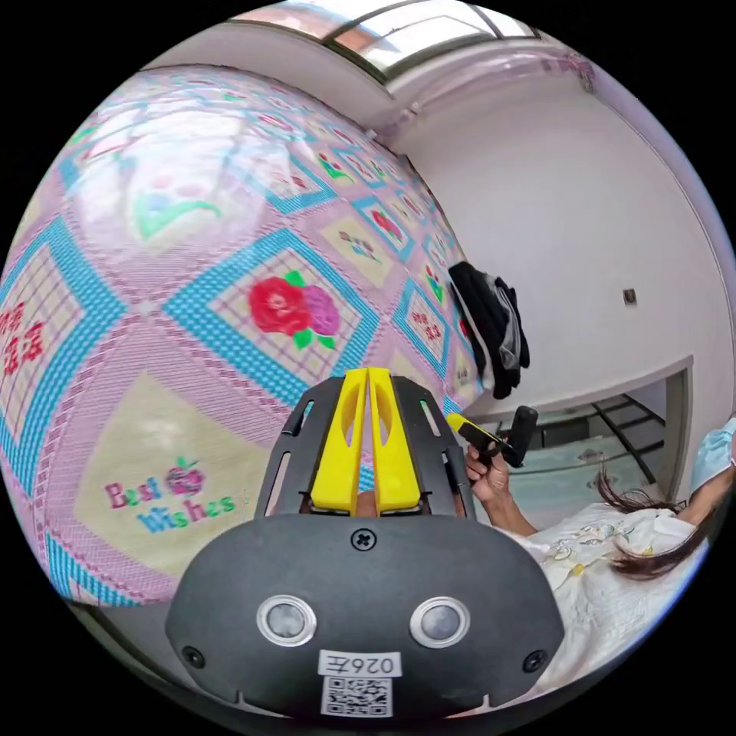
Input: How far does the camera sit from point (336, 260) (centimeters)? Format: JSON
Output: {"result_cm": 40.4}
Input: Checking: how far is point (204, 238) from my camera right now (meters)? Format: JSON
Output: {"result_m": 0.213}
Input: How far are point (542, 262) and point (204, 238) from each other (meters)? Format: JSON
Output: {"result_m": 1.656}
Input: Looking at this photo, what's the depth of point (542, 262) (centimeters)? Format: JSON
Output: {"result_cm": 103.0}
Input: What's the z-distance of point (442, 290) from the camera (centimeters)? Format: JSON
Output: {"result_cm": 82.6}
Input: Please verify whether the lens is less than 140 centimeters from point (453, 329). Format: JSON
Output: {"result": true}
